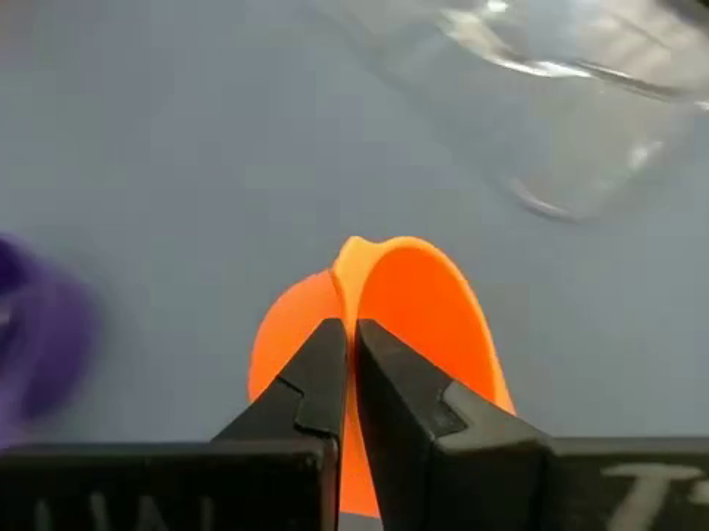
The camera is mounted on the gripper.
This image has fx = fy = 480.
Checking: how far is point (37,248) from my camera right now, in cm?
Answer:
approx. 26.2 cm
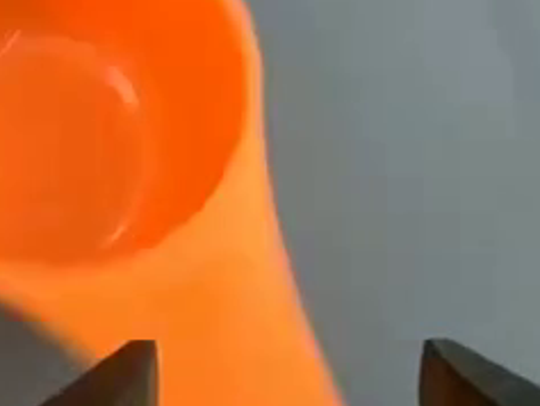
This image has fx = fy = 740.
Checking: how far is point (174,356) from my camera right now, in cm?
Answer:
approx. 14.8 cm
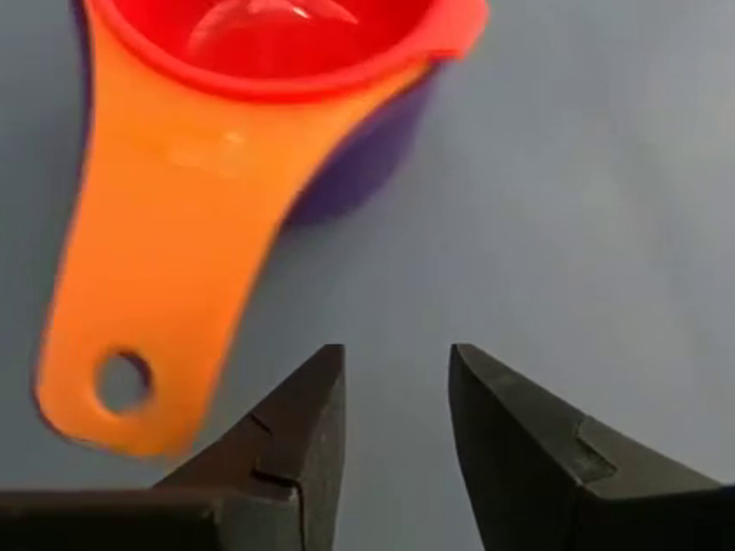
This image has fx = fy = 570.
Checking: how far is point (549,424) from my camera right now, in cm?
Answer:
approx. 7.3 cm
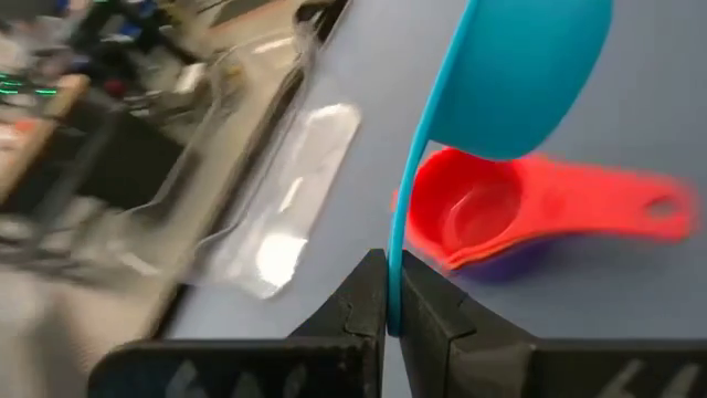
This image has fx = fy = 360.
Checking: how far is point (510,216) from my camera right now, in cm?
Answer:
approx. 19.6 cm
